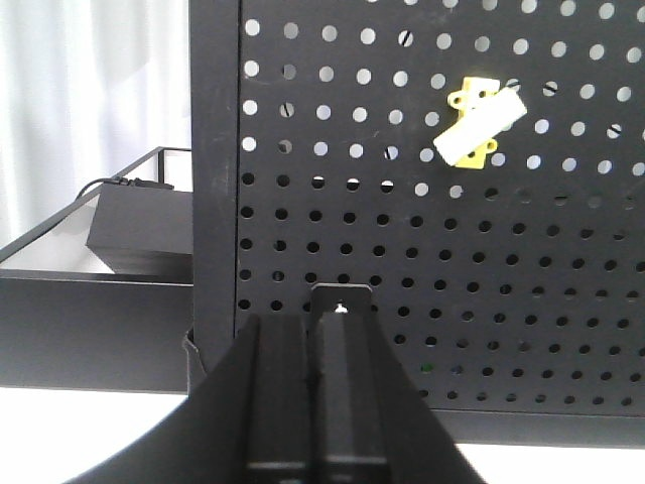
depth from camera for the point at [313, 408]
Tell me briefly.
The depth of the point at [313, 408] is 0.080 meters.
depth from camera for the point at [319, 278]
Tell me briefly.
The depth of the point at [319, 278] is 0.240 meters.
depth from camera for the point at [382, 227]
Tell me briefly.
The depth of the point at [382, 227] is 0.232 meters.
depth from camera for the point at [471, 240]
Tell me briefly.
The depth of the point at [471, 240] is 0.235 meters.
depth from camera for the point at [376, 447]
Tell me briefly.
The depth of the point at [376, 447] is 0.067 meters.
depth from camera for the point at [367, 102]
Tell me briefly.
The depth of the point at [367, 102] is 0.214 meters.
